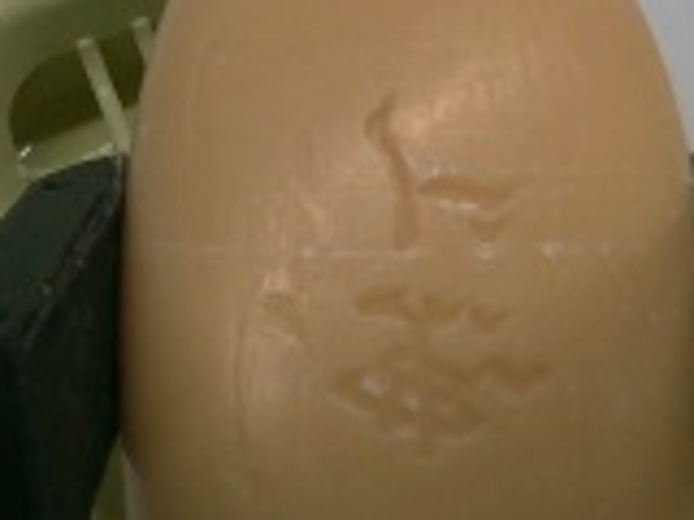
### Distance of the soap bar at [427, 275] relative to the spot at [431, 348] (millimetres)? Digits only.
6

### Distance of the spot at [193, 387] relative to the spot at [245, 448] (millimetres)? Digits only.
6

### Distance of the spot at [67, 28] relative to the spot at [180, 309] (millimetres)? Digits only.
71

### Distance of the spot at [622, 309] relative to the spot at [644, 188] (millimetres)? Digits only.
11

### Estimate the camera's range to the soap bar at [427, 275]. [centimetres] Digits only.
7.5

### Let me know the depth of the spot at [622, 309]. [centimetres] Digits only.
7.8

